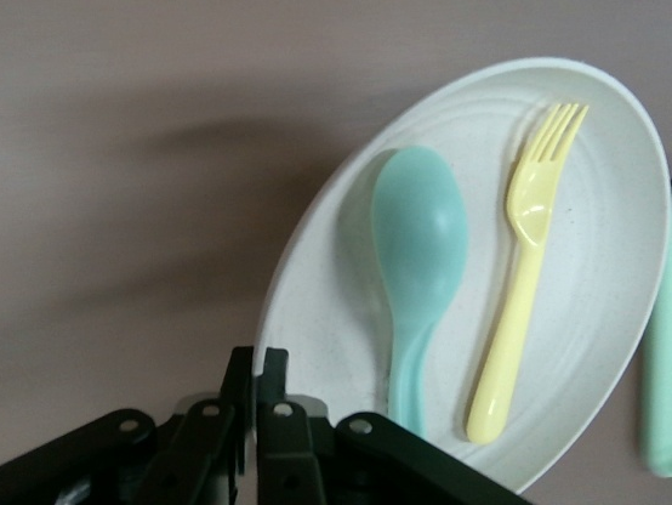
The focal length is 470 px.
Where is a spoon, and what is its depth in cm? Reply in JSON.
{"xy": [420, 250], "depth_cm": 15.7}
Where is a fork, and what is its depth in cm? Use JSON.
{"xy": [520, 285], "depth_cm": 19.9}
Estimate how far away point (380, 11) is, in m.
0.249
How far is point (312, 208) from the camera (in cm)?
14.8
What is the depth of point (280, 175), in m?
0.243
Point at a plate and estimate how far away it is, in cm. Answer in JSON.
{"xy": [587, 323], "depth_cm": 22.0}
